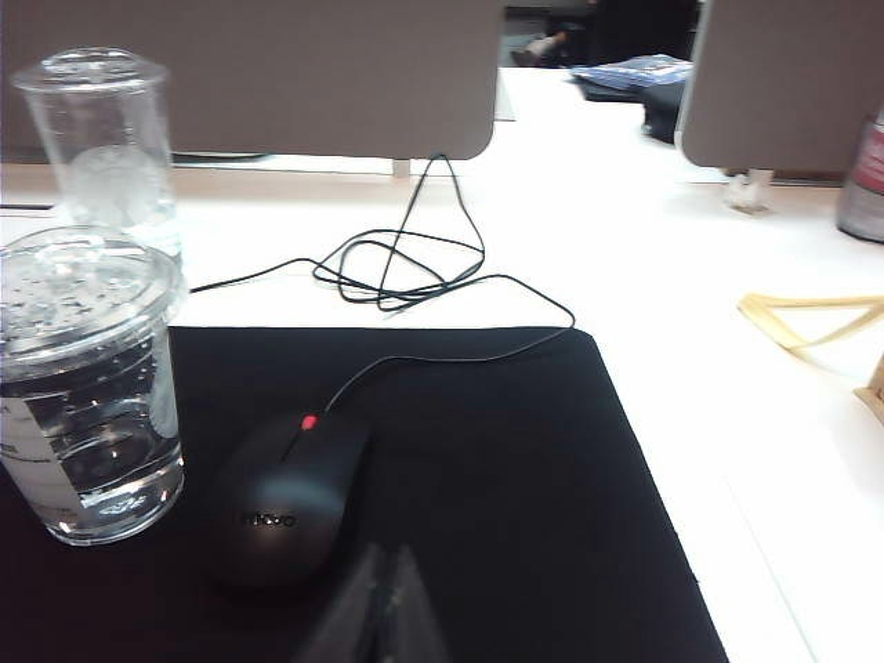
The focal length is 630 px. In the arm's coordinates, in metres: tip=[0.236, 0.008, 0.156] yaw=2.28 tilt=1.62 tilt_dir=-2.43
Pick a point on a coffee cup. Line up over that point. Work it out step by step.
Coffee cup: pixel (84, 387)
Spot straight below the gripper: below the picture
Error right in the picture ≈ -0.121 m
Error up in the picture ≈ 0.118 m
Picture right, in the arm's axes = (cos(yaw), sin(yaw)) = (cos(2.28), sin(2.28)) = (-0.651, 0.759)
Picture up, in the arm's axes = (-sin(yaw), cos(yaw)) = (-0.759, -0.651)
Move = error right * picture right + error up * picture up = -0.121 * (-0.651, 0.759) + 0.118 * (-0.759, -0.651) = (-0.011, -0.169) m
New position = tip + move = (0.236, 0.008) + (-0.011, -0.169) = (0.225, -0.161) m
Length of the move = sqrt((-0.011)^2 + (-0.169)^2) = 0.169 m
Lined up before moving (within 0.02 m)? 0.169 >= 0.02, so no
